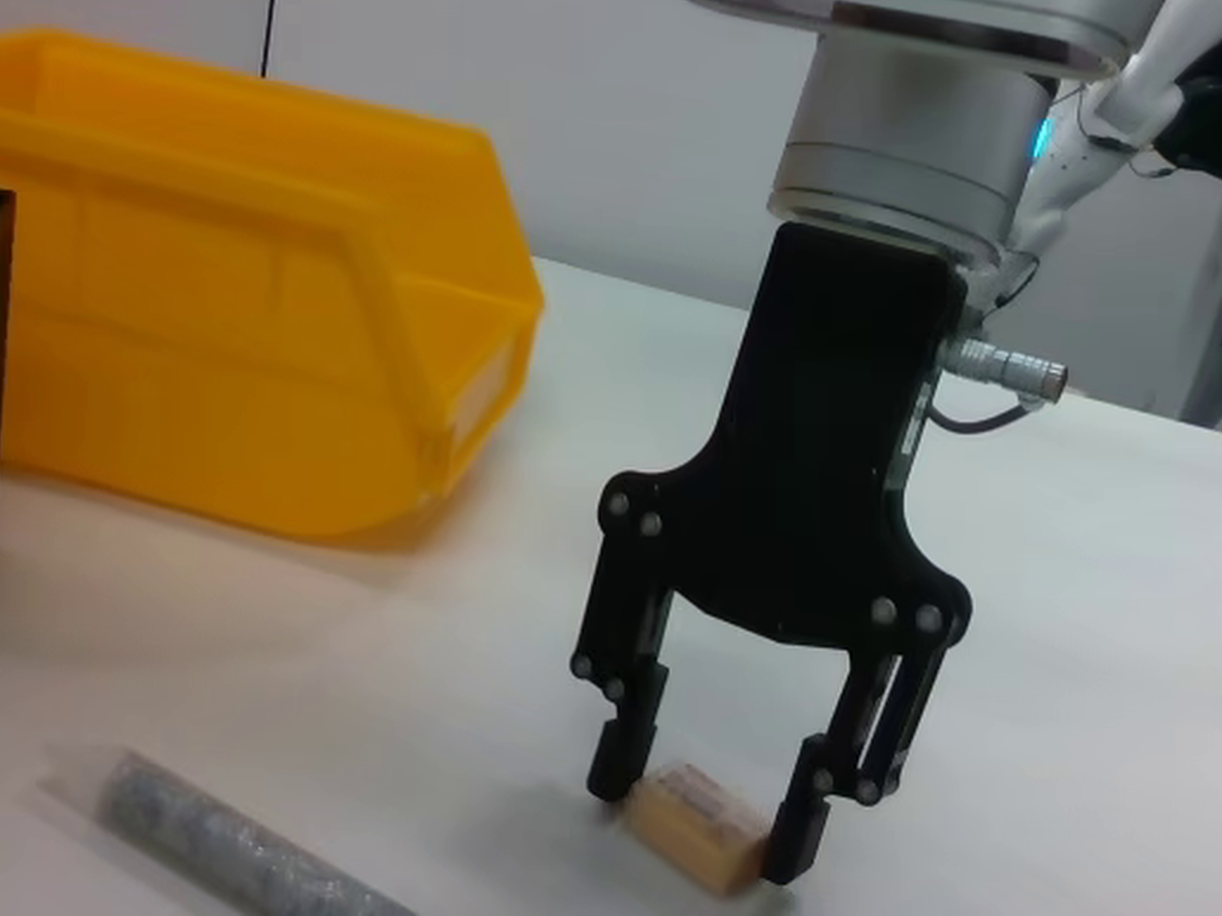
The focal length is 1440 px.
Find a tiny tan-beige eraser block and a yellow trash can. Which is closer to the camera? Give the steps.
Tiny tan-beige eraser block: at (701, 827), depth: about 34.8 cm
Yellow trash can: at (278, 293), depth: about 43.2 cm
Compare the depths: 34.8 < 43.2
Answer: tiny tan-beige eraser block
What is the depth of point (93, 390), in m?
0.46
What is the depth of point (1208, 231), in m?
2.33
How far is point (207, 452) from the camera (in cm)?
45.9
